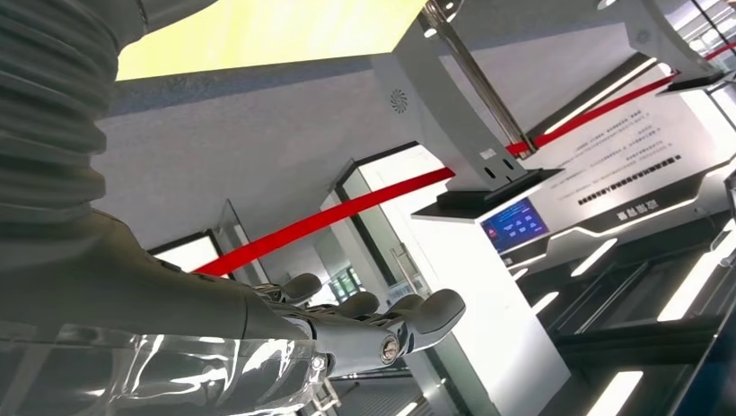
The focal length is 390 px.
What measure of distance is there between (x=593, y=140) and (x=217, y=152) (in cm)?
578.7

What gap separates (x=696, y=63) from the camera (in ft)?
8.312

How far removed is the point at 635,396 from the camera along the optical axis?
2656 mm

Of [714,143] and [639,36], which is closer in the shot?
[639,36]

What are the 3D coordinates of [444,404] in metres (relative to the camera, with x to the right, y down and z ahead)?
(0.734, 1.886, 3.672)

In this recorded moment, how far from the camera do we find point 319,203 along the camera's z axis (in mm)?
4076

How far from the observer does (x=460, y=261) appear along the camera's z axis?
3.480m

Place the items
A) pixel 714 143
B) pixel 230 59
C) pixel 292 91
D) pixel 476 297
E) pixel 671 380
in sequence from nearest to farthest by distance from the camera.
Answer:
pixel 230 59 → pixel 292 91 → pixel 671 380 → pixel 476 297 → pixel 714 143

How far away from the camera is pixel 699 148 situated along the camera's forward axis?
524.8 centimetres

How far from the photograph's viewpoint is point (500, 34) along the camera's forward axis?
9.020ft

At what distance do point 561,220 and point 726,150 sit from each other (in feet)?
7.224

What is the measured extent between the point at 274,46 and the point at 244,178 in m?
2.352

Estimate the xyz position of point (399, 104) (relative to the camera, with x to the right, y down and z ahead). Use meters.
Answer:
(0.121, -0.396, 1.479)

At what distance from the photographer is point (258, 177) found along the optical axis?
2768mm

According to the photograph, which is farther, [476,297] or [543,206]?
[543,206]

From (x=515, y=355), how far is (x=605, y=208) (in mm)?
3658

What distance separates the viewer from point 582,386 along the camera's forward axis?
3.335 meters

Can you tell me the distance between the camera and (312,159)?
9.750ft

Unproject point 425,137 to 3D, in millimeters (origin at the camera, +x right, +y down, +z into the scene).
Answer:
(212, -259, 1424)

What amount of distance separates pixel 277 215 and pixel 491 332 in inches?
87.02

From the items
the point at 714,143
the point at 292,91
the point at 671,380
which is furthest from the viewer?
the point at 714,143

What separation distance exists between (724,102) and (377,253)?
5251mm

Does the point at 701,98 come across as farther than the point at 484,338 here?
Yes
